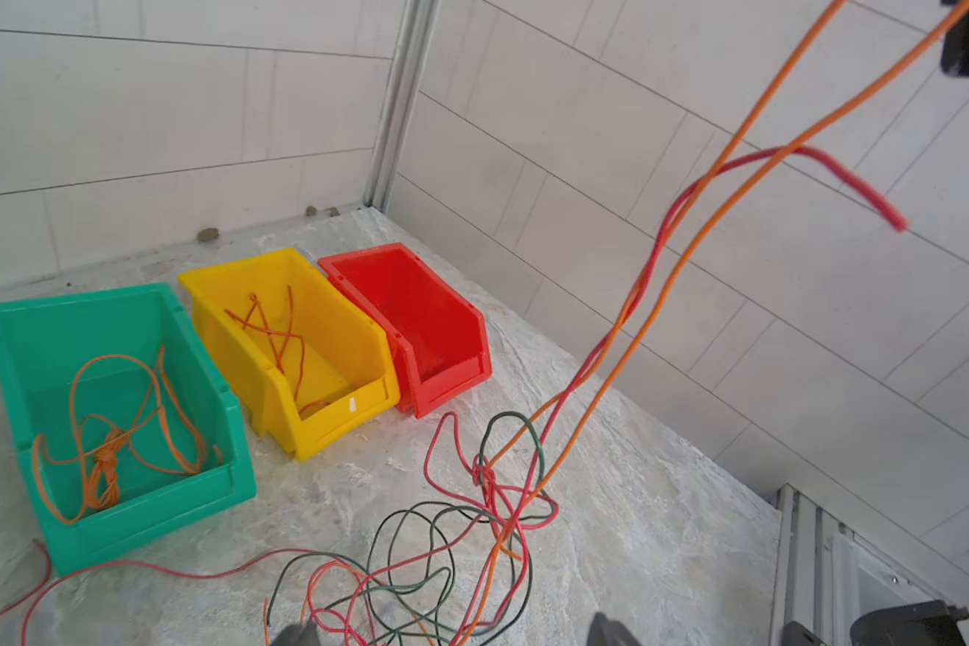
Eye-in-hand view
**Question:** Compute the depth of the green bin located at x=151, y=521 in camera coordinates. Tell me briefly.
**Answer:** Roughly 319 millimeters.

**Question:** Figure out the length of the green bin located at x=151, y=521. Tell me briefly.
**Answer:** Around 181 millimeters, longest side.

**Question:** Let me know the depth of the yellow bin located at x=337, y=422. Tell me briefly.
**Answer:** Looks like 416 millimeters.

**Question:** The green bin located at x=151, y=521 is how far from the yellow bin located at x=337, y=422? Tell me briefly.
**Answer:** approx 145 millimeters

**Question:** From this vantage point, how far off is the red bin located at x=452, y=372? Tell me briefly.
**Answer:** Somewhere near 503 millimeters.

